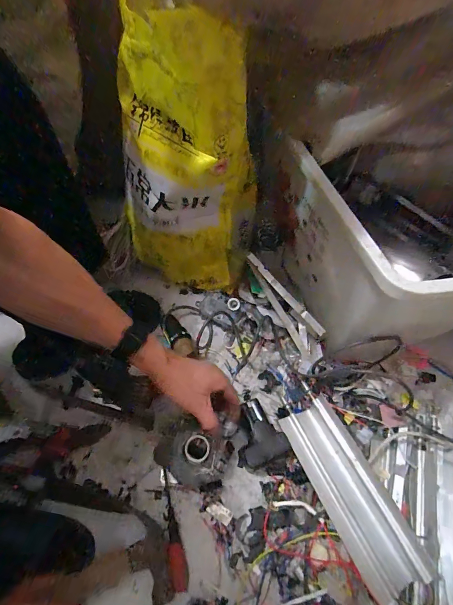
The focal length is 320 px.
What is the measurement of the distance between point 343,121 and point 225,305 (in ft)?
1.237

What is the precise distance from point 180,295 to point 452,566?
26.19 inches

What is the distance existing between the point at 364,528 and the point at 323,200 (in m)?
0.480

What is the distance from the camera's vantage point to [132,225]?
61.4 cm

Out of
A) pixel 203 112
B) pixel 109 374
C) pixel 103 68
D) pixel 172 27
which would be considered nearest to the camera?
pixel 172 27

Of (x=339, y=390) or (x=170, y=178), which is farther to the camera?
(x=339, y=390)

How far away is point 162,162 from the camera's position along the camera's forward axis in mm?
451

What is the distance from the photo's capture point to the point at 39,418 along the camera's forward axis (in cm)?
57.5

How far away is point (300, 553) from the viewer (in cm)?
47.2

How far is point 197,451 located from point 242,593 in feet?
0.656

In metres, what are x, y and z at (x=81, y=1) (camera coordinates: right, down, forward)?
(-0.164, -0.340, 0.368)

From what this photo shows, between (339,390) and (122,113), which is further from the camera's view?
(339,390)

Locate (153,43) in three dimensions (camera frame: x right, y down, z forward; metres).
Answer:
(-0.074, -0.265, 0.331)

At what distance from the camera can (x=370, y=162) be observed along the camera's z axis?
481 mm

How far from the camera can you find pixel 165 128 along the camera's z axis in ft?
1.440

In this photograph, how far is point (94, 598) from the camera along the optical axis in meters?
0.452

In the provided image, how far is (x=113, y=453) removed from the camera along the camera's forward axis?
0.550m

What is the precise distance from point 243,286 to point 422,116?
0.402 m

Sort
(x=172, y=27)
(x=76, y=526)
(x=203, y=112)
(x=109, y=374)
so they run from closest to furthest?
(x=172, y=27) < (x=203, y=112) < (x=76, y=526) < (x=109, y=374)

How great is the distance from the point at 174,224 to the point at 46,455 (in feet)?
1.469

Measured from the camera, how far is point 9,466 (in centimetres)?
53.1

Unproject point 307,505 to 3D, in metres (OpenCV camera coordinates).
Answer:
(0.126, 0.314, 0.491)
